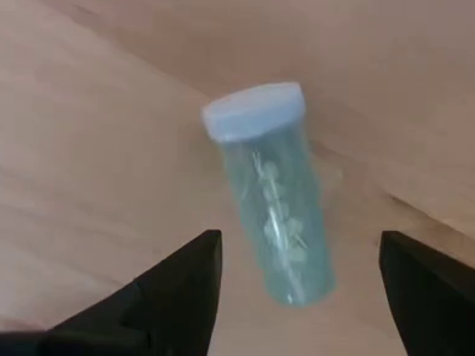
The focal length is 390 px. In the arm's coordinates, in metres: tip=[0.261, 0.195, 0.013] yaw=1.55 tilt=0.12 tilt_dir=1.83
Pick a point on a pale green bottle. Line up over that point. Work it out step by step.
Pale green bottle: pixel (276, 201)
Where the gripper would land: (294, 219)
Offset right in the image ~ -0.006 m
Offset up in the image ~ 0.007 m
Image right, in the arm's axes = (cos(yaw), sin(yaw)) = (cos(1.55), sin(1.55)) = (0.021, 1.000)
Image up, in the arm's axes = (-sin(yaw), cos(yaw)) = (-1.000, 0.021)
Move = offset right * image right + offset up * image up = -0.006 * (0.021, 1.000) + 0.007 * (-1.000, 0.021) = (-0.007, -0.006) m
Goal = tip + move = (0.261, 0.195) + (-0.007, -0.006) = (0.254, 0.189) m
Distance to move = sqrt((-0.007)**2 + (-0.006)**2) = 0.009 m
Lined up before the move (within 0.02 m)? 0.009 < 0.02, so yes
